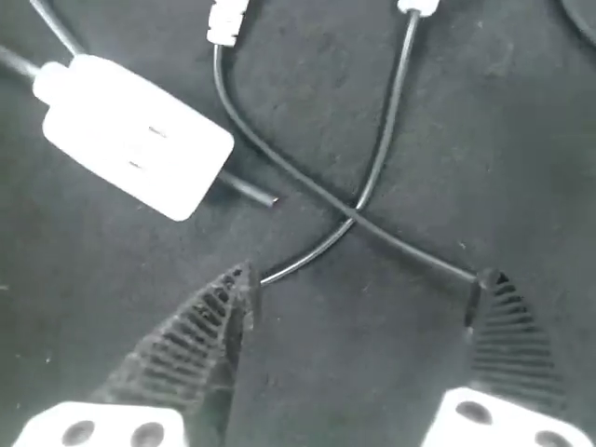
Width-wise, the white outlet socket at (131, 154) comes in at 0.033 m.
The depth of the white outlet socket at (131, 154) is 0.130 m.
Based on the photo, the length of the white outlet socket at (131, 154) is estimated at 0.065 m.
